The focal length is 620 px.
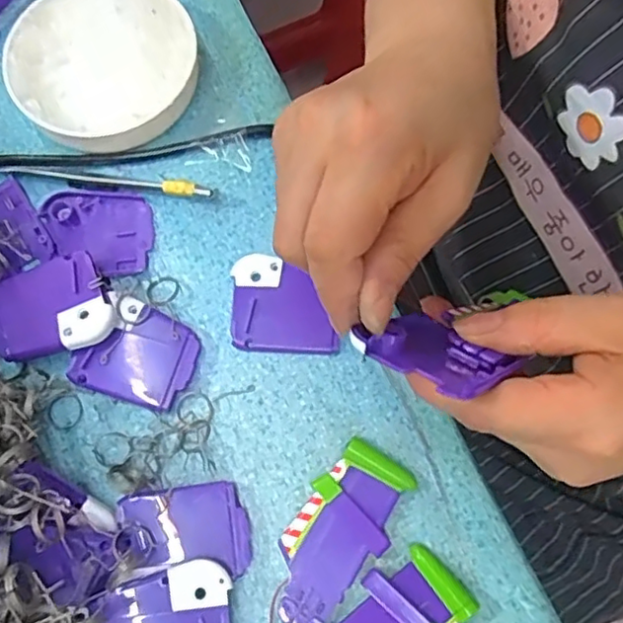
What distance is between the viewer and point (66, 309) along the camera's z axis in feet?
1.012

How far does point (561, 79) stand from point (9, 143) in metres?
0.295

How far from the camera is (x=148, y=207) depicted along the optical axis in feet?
1.134

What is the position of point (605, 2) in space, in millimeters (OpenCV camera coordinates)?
(107, -113, 238)

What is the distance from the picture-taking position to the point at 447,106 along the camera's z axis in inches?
8.72

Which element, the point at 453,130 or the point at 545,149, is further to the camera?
the point at 545,149

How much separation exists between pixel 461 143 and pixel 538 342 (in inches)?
3.04

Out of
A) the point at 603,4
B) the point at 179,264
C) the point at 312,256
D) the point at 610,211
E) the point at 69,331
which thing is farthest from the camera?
the point at 179,264

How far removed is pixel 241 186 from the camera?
0.353 meters

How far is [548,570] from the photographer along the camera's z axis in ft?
1.461

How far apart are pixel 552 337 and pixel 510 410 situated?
0.034 meters

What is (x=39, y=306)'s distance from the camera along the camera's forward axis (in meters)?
0.312

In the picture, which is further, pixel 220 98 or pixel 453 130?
pixel 220 98

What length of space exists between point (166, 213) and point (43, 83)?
0.354ft

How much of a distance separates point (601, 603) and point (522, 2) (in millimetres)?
395

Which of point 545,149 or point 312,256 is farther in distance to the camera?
point 545,149

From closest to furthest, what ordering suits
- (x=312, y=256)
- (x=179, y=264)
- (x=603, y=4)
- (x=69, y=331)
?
1. (x=312, y=256)
2. (x=603, y=4)
3. (x=69, y=331)
4. (x=179, y=264)

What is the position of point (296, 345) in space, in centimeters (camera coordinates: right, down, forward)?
(-0.8, 1.8, 32.6)

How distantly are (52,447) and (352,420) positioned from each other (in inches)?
6.09

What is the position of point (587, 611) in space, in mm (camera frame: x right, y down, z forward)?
(195, 213, 449)

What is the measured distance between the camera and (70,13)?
0.365 meters

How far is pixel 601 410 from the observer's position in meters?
0.209

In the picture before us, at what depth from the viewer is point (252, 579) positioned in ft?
0.972
